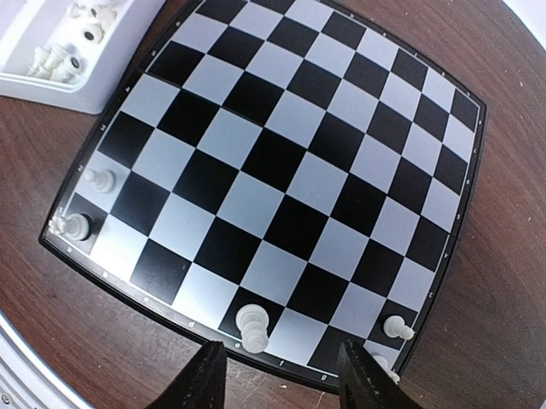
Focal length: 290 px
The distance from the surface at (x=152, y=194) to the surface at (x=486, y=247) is 27.9 centimeters.
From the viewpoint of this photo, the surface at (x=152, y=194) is 16.8 centimeters away.
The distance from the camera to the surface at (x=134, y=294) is 15.9 centimeters.
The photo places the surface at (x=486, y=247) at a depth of 21.7 centimeters.
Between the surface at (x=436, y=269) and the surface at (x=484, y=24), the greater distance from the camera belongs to the surface at (x=484, y=24).
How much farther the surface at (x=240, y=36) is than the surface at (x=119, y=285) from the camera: 3.0 centimeters.
